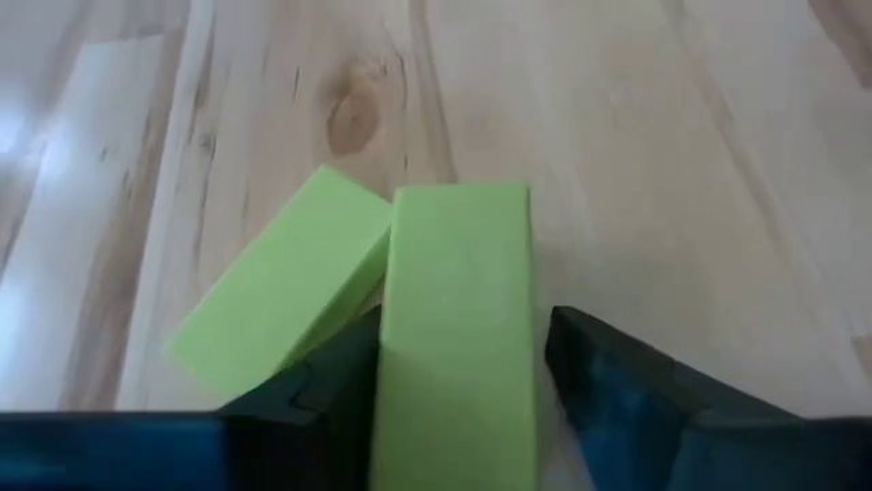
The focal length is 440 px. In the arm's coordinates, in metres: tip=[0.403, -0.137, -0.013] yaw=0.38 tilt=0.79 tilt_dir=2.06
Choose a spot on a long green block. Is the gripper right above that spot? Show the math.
Long green block: at (455, 329)
Where the gripper would land: (479, 326)
Error right in the picture ≈ -0.003 m
Error up in the picture ≈ -0.008 m
Picture right, in the arm's axes = (cos(yaw), sin(yaw)) = (cos(0.38), sin(0.38)) = (0.929, 0.371)
Picture up, in the arm's axes = (-sin(yaw), cos(yaw)) = (-0.371, 0.929)
Move = error right × picture right + error up × picture up = -0.003 × (0.929, 0.371) + (-0.008) × (-0.371, 0.929) = (0.000, -0.009) m
Goal = tip + move = (0.403, -0.137) + (0.000, -0.009) = (0.403, -0.146) m
Length of the move = √(0.000² + (-0.009)²) = 0.009 m
Lined up (within 0.02 m)? 0.009 < 0.02, so yes
